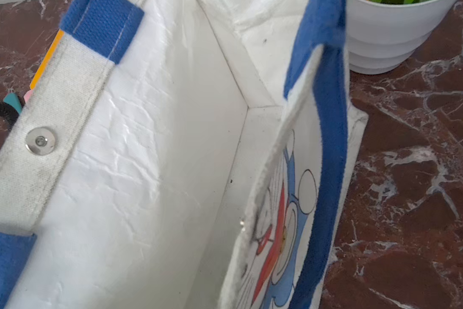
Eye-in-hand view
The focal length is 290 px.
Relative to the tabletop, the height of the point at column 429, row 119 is 0.0 in.
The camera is 13.0 in above the tabletop.
